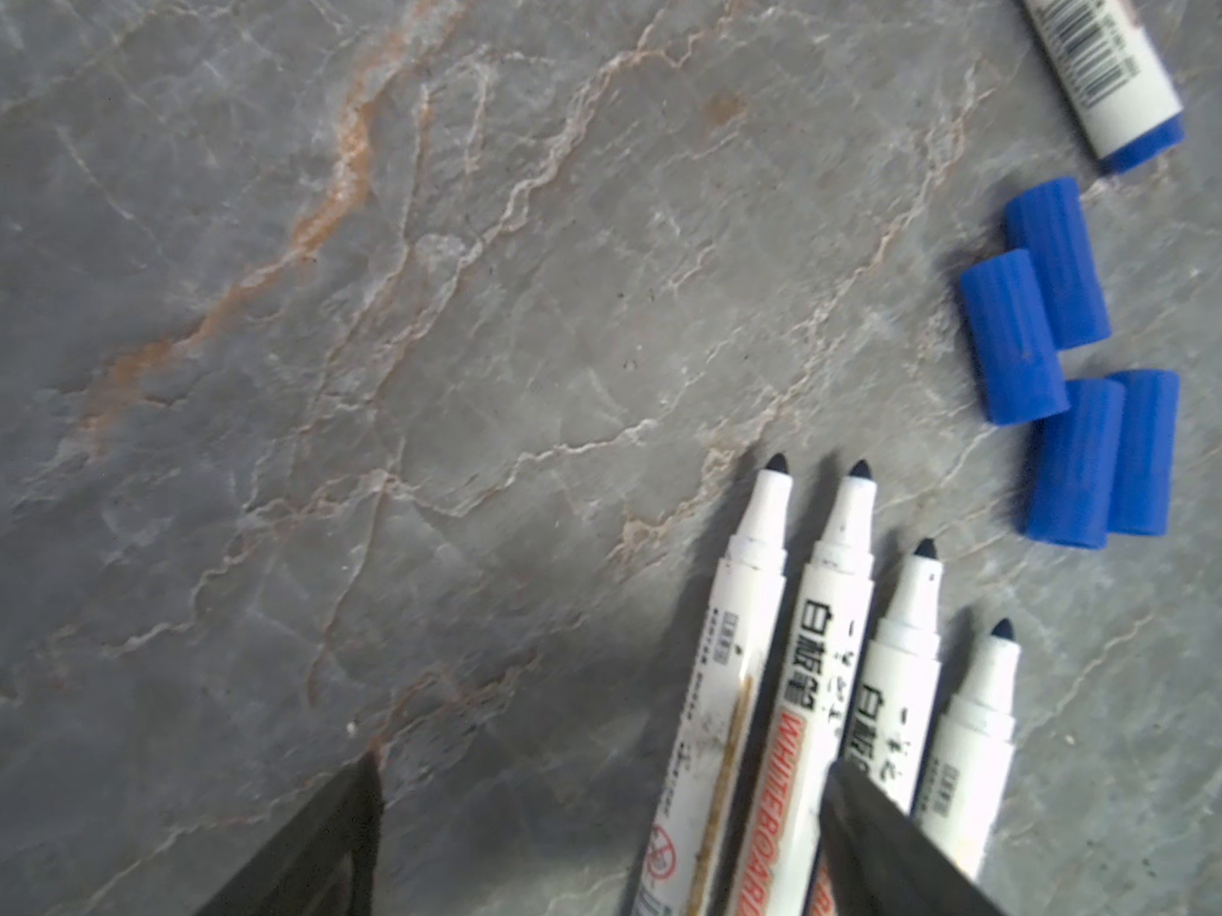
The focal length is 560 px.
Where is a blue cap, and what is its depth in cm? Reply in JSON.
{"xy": [1011, 334], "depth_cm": 12.0}
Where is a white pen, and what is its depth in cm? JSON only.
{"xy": [677, 881], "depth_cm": 11.0}
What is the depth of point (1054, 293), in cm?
12.2
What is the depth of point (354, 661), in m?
0.115
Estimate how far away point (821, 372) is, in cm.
12.6
